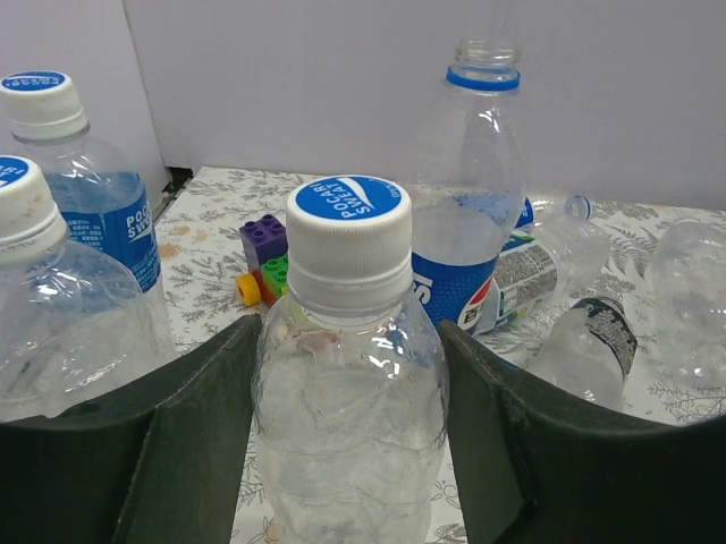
Input: In this image, is the point at (495,138) over 50 cm away from the camera?
Output: no
Input: In this image, is the point at (702,342) over 60 cm away from the camera?
Output: no
Input: In this image, is the point at (504,475) over 5 cm away from the camera?
Output: yes
Input: In this image, is the point at (498,158) over 49 cm away from the camera?
Output: no
